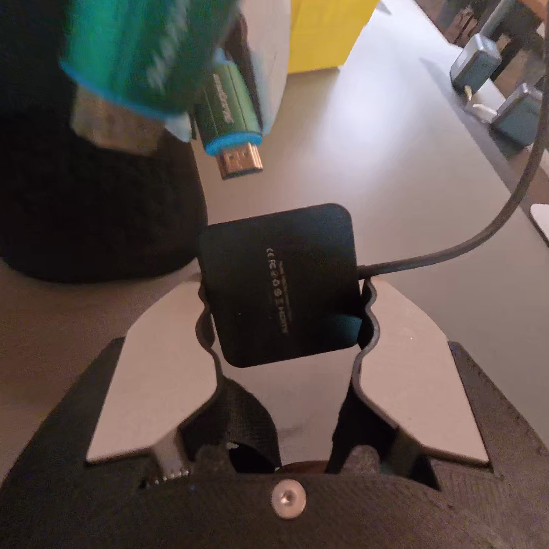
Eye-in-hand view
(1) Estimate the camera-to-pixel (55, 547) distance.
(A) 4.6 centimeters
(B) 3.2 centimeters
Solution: (A) 4.6 centimeters
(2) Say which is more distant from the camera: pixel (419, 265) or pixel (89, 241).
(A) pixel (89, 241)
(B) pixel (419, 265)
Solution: (A) pixel (89, 241)
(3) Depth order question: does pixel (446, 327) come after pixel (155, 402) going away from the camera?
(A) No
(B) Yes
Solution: (B) Yes
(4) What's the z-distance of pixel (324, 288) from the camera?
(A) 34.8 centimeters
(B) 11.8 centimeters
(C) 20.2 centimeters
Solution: (B) 11.8 centimeters
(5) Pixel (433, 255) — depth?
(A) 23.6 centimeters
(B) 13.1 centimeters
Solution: (B) 13.1 centimeters
